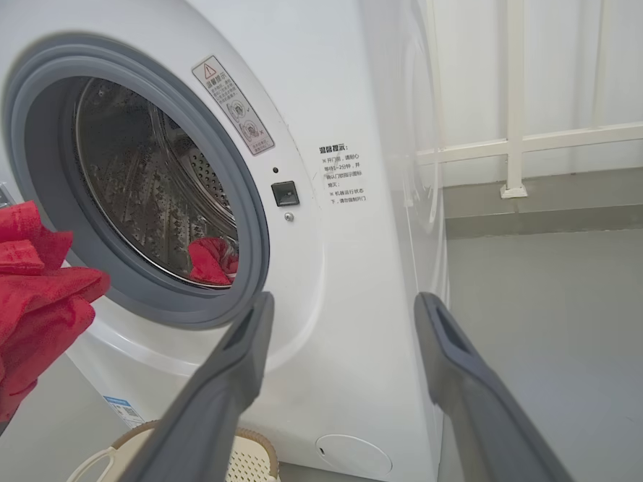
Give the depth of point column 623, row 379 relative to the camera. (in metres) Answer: 0.531
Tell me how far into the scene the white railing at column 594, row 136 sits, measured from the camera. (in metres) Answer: 0.863
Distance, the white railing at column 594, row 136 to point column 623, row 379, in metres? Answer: 0.625
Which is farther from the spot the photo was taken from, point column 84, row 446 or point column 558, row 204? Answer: point column 558, row 204
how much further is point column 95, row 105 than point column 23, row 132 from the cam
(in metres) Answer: 0.131
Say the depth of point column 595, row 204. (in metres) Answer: 0.871
